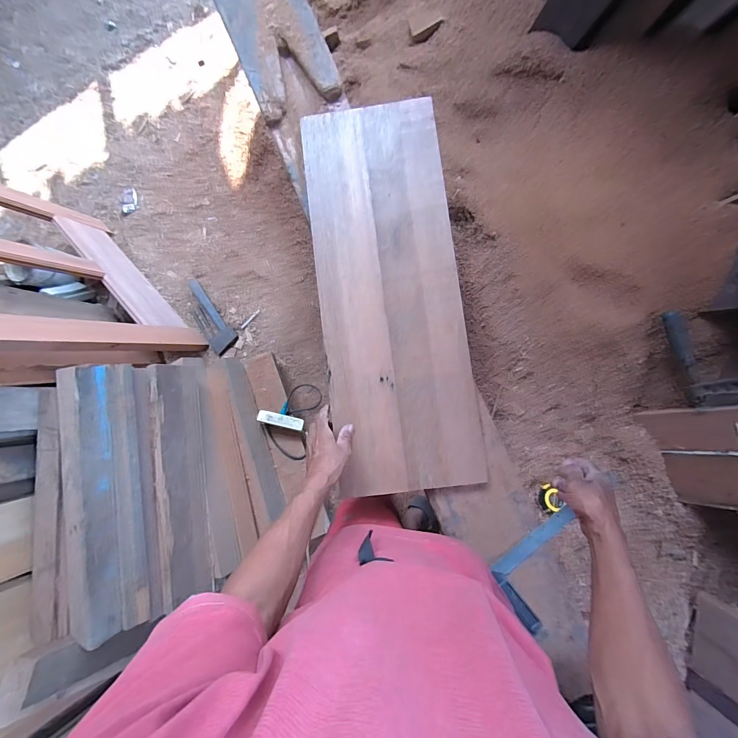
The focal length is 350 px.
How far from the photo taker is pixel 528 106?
863 millimetres

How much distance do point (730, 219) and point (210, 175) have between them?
1.70m

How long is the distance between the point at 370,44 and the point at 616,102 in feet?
2.56

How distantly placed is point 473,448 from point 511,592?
0.879 ft

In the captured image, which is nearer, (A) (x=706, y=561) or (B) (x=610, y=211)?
(B) (x=610, y=211)

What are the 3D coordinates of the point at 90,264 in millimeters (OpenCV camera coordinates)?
(-1031, -388, 1294)

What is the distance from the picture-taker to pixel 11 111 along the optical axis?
1.80 metres

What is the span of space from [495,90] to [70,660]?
170.8cm

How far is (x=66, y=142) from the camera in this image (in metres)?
1.68

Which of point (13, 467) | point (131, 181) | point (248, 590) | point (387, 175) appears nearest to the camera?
point (248, 590)

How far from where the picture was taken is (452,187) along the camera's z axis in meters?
0.87

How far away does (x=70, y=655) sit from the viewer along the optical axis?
0.81 meters

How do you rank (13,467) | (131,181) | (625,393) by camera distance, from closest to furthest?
(625,393) → (13,467) → (131,181)

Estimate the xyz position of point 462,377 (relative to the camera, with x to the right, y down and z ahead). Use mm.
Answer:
(178, 16, 667)

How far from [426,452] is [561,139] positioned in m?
0.79

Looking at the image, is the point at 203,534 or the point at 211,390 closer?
the point at 203,534

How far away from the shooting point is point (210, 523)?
40.69 inches

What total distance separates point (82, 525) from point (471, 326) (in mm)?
1048

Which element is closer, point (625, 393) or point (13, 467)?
point (625, 393)

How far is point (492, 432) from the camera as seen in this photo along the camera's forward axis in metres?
0.68

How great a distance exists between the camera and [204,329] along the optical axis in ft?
4.75

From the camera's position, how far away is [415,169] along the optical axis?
711 millimetres

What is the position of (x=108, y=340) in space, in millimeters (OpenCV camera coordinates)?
(-863, -94, 1158)
